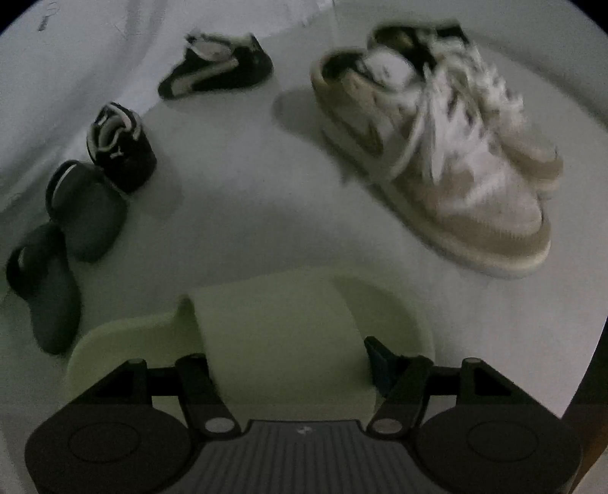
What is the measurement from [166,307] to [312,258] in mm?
147

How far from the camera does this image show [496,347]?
177mm

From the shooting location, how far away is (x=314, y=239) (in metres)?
0.24

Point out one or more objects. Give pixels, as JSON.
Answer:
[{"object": "white sneakers", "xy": [436, 151]}]

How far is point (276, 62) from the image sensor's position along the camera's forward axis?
398mm

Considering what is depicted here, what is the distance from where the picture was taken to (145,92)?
410 mm

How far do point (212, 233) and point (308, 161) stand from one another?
0.402 feet

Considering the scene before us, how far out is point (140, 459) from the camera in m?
0.04

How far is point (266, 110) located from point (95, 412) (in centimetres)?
38.2

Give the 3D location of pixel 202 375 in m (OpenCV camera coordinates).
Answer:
(-0.034, 0.033, 0.085)

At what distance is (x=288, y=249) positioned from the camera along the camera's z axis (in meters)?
0.24

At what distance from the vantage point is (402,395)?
0.07 meters

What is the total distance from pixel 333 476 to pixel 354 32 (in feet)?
2.10

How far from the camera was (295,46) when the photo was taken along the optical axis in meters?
0.42

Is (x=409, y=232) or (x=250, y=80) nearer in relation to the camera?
(x=409, y=232)

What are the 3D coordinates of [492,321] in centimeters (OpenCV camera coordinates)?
(14.5, 3.7, 18.5)

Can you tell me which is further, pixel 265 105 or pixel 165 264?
pixel 265 105

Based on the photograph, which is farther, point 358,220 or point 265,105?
point 265,105
